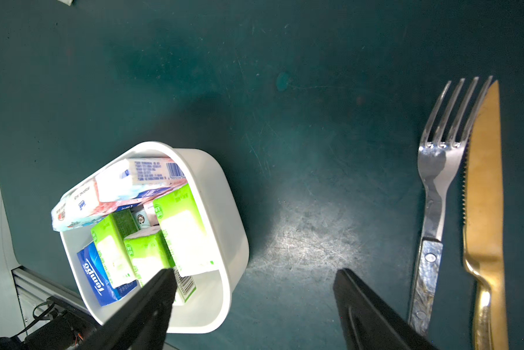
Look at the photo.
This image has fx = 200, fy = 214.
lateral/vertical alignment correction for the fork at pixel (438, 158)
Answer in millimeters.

right by 135 and up by 33

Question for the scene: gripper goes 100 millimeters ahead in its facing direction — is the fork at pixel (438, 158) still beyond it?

No.

